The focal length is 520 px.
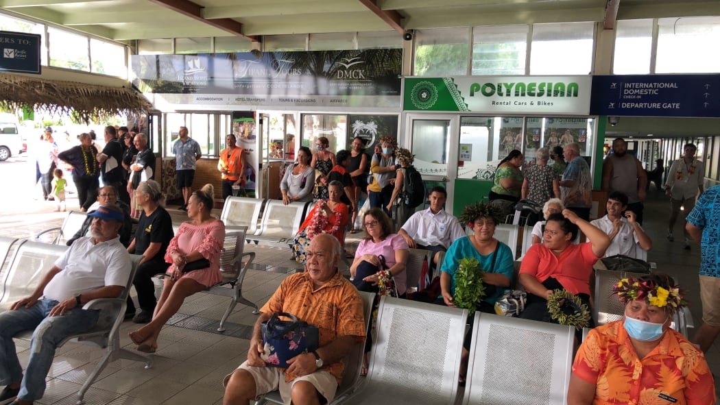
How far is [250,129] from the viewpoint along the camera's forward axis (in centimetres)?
1302

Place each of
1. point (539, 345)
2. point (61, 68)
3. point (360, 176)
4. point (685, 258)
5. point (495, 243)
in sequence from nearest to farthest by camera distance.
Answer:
point (539, 345), point (495, 243), point (685, 258), point (360, 176), point (61, 68)

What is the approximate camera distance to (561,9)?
34.0 ft

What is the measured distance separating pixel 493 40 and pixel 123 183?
8360mm

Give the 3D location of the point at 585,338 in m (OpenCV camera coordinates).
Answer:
(1.07, 0.65, 2.48)

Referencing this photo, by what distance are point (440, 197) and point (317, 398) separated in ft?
10.6

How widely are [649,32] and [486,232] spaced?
27.2ft

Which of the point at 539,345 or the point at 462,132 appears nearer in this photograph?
the point at 539,345

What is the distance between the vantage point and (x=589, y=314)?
3.38m

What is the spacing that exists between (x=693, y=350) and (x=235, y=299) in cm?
395

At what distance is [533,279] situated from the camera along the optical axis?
3.88m

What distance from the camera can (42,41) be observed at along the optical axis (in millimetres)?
12219

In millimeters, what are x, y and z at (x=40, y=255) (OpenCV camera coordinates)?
(-2564, 429, 4180)

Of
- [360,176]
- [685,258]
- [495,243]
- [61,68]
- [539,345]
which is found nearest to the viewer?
[539,345]

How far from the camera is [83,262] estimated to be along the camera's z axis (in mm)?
3912

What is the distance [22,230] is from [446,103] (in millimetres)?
8415

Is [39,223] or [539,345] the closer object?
[539,345]

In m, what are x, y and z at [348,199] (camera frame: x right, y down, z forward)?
(-0.19, -0.06, 8.76)

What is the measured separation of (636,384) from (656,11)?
9.83m

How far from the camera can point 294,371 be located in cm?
284

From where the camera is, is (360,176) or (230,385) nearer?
(230,385)

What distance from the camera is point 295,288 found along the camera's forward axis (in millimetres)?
3262

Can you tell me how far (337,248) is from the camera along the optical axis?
3338 millimetres
